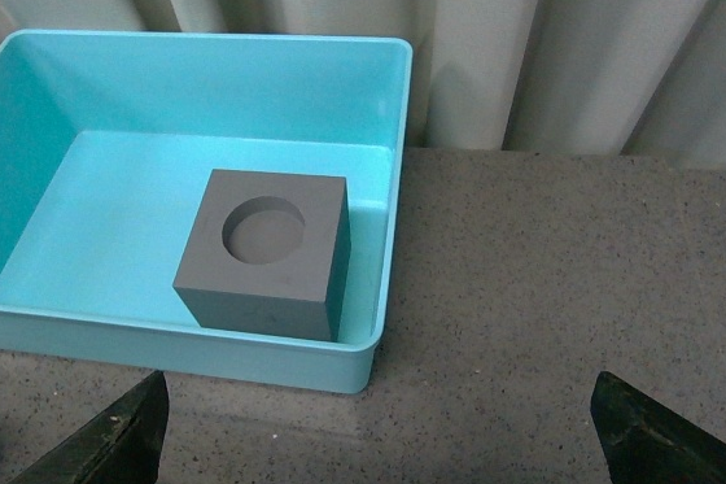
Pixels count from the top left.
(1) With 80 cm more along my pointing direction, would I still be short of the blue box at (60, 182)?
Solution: no
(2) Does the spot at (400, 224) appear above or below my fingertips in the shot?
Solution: above
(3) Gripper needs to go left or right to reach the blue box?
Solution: left
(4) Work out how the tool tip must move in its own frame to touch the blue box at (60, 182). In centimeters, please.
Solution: left by 24.4 cm / down by 9.0 cm / forward by 35.3 cm
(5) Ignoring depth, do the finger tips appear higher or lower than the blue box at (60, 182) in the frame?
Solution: lower
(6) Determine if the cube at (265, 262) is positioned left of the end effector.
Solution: yes
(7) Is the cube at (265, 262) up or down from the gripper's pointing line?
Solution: down
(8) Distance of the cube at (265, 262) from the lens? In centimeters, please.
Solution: about 30.8 cm
